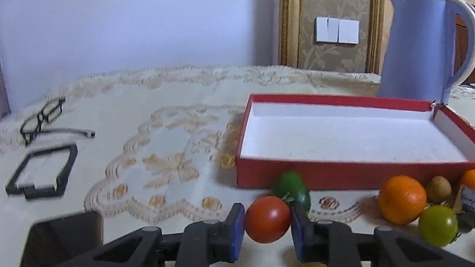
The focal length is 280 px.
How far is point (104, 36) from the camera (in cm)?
84.9
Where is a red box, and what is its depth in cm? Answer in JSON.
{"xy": [339, 141], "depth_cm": 34.8}
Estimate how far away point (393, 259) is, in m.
0.073
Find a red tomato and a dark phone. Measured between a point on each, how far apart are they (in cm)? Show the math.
Red tomato: at (267, 219), depth: about 13.7 cm
Dark phone: at (58, 240), depth: about 16.6 cm
Offset in the image plane: about 17.4 cm
Depth offset = 16.6 - 13.7 = 2.9 cm
Straight-line distance = sqrt(offset in the image plane^2 + depth offset^2) = sqrt(17.4^2 + 2.9^2) = 17.6 cm
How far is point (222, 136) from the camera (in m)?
0.356
